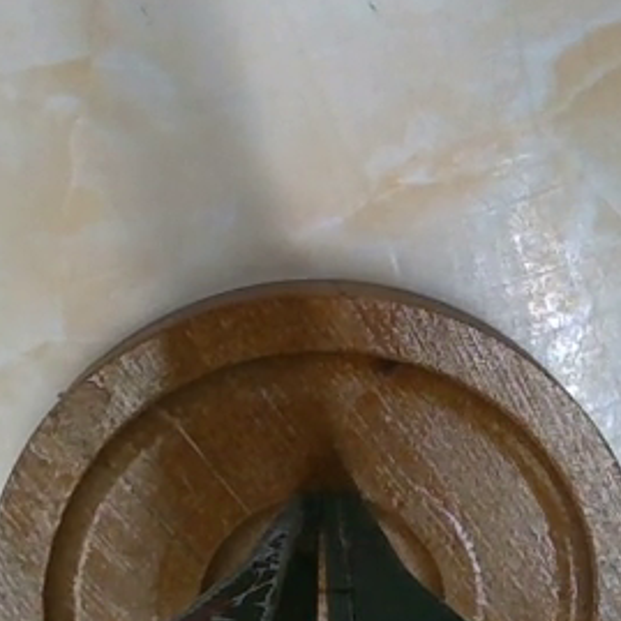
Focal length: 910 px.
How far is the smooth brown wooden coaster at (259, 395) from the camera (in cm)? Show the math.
Real size ≈ 9.8 cm
Edges: (8, 482), (620, 473)
Apparent size = √((620 - 8)² + (482 - 473)²) = 612 px
Depth = focal length · real size / apparent size = 910 · 9.8 / 612 = 14.6 cm
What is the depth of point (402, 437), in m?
0.144
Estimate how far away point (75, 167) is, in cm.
13.8
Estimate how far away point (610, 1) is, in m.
0.136
